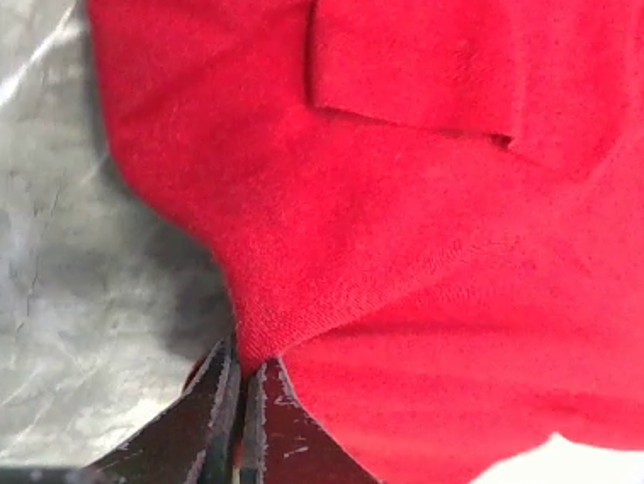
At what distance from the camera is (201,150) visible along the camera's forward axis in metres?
0.179

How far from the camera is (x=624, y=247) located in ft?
1.247

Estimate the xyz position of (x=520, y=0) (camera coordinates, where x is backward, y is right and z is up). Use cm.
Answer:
(-24.2, 6.9, 8.4)

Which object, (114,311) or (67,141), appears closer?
(67,141)

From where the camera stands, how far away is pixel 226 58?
17.8 cm

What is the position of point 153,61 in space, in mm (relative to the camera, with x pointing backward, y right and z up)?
(-164, -42, 44)

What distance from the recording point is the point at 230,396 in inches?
4.24

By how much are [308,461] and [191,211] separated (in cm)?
10.5

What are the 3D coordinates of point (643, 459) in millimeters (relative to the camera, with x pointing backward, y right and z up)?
(-679, 324, -220)

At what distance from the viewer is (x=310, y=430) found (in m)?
0.094

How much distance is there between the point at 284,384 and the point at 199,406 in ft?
0.060

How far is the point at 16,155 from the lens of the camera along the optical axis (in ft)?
0.519

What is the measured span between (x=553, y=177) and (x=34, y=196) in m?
0.219

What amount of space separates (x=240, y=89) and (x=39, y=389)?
0.344ft

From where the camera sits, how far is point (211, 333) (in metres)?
0.225

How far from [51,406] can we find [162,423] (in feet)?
0.390

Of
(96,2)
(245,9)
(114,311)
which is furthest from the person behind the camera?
(114,311)

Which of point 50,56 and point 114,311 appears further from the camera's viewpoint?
point 114,311

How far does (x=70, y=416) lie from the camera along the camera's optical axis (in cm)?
20.0

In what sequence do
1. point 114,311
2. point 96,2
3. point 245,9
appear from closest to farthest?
point 96,2 < point 245,9 < point 114,311

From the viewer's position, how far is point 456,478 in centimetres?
30.3

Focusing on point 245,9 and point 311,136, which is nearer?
point 245,9

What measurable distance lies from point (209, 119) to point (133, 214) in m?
0.035
